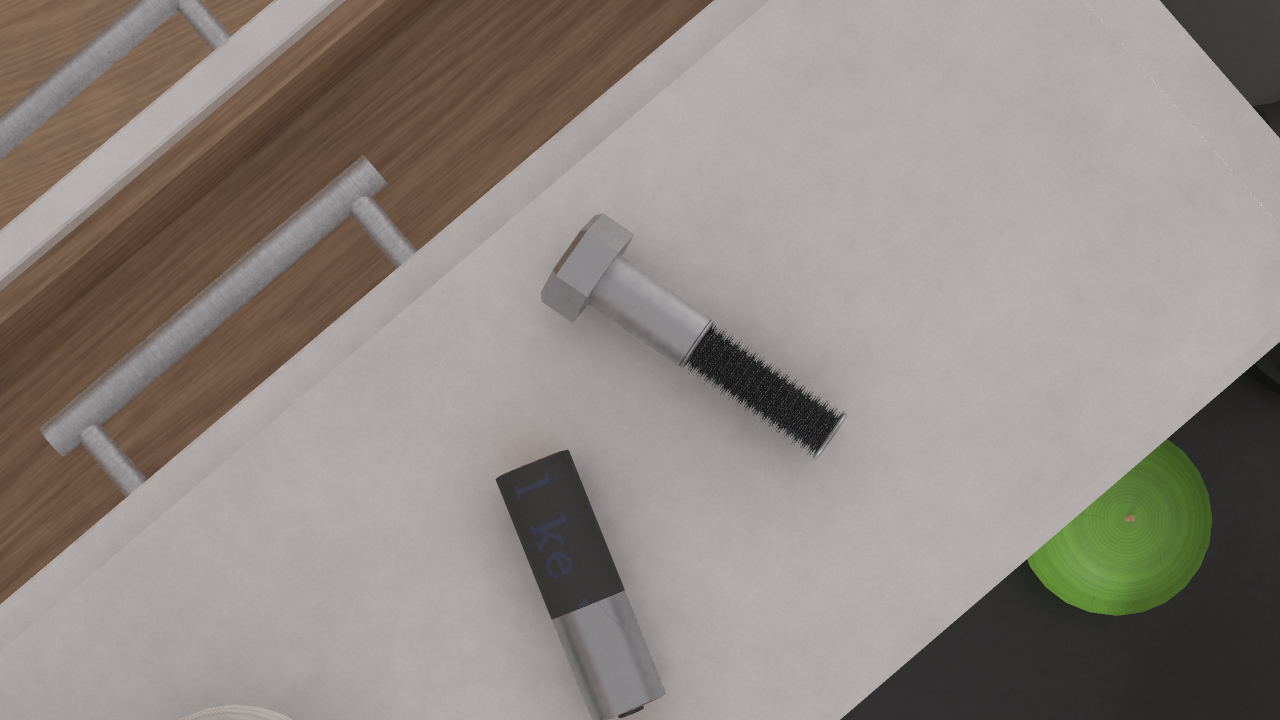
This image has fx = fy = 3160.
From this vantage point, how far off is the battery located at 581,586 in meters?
0.828
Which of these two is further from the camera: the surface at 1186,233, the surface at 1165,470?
surface at 1165,470
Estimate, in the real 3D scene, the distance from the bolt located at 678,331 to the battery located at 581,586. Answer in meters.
0.072
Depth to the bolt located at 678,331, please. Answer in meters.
0.833
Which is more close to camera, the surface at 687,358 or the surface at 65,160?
surface at 687,358
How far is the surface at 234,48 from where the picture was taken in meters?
0.968
